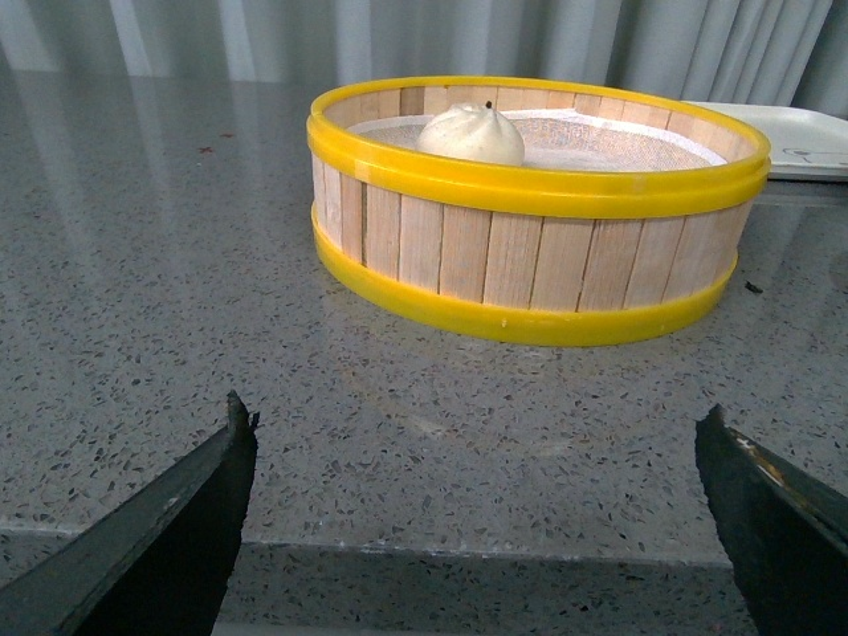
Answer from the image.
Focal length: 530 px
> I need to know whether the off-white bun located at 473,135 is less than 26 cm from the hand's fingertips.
yes
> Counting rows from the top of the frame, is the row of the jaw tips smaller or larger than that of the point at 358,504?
smaller
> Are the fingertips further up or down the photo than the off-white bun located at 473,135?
down
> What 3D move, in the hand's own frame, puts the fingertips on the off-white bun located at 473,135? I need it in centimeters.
right by 1.6; up by 2.0; forward by 19.5
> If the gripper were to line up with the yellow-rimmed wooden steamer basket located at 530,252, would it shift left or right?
right
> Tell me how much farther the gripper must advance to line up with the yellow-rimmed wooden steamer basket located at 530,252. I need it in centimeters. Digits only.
10.1
